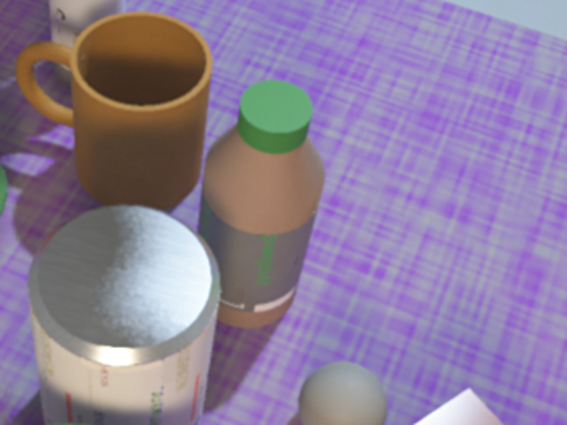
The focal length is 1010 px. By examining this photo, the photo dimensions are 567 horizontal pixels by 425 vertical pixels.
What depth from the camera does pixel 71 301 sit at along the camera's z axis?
370mm

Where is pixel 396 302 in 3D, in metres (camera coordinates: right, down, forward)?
(0.057, 0.046, 0.524)

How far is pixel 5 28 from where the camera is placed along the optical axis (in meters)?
0.612

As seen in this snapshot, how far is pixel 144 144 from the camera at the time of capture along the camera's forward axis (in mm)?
495

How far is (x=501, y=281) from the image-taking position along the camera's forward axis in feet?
1.777

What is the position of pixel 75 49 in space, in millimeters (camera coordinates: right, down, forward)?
(-103, -81, 496)

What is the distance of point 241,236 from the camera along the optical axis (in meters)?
0.445

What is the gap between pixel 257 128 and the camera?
0.409 meters

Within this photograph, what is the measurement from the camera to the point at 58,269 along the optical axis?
37.8cm

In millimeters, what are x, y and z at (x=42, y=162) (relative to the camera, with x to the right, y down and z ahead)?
(-133, -28, 551)

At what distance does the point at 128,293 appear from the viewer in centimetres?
37.6

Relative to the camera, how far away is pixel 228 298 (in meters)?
0.484
